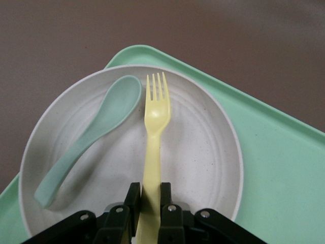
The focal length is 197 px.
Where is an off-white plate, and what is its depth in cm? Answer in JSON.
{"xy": [203, 152], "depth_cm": 19.0}
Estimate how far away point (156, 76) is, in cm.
19.7
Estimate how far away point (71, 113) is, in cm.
19.5
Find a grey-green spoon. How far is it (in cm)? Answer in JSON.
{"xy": [91, 137], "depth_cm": 17.8}
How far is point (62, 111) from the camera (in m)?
0.190
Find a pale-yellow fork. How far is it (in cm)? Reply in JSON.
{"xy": [156, 117], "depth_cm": 18.2}
